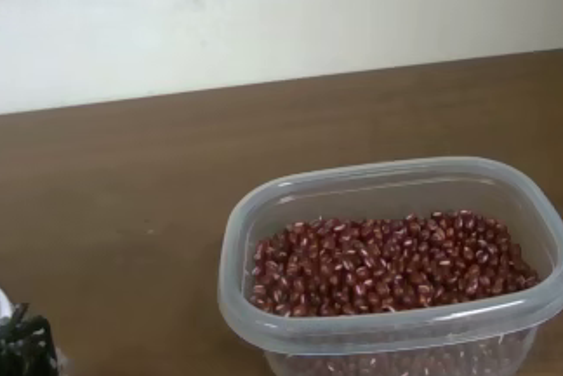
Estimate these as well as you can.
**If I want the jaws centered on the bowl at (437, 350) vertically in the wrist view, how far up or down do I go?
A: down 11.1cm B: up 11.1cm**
A

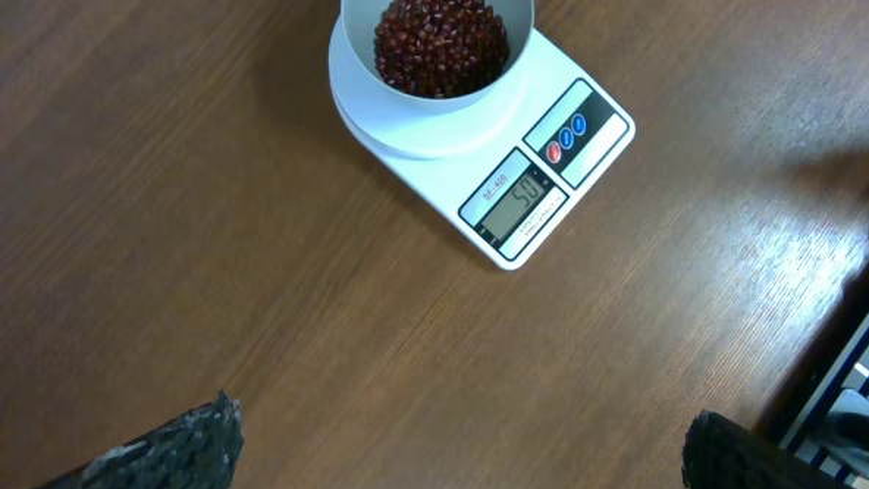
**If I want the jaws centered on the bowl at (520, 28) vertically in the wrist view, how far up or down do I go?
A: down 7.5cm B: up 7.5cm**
B

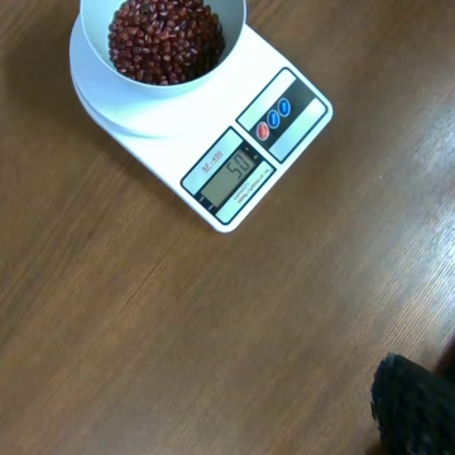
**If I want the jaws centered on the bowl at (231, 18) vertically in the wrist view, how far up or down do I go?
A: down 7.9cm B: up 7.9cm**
B

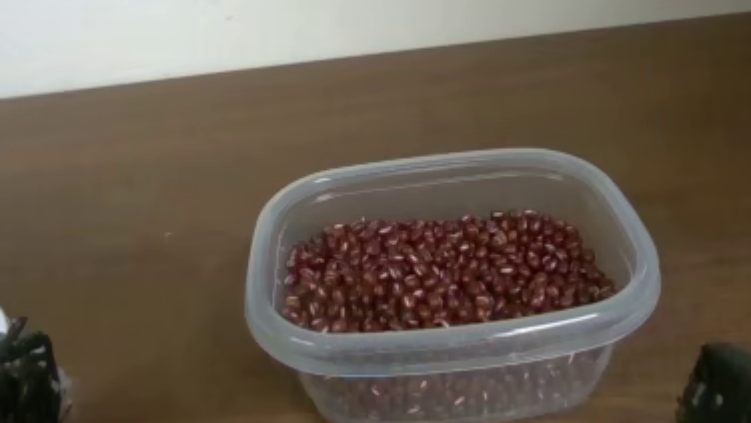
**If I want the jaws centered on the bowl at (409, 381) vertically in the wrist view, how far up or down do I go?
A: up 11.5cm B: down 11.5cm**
B

